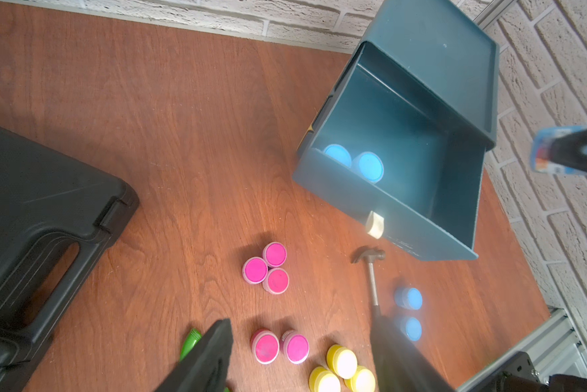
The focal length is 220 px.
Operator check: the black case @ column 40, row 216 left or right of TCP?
Left.
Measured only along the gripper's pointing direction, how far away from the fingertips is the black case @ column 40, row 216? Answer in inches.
5.1 inches.
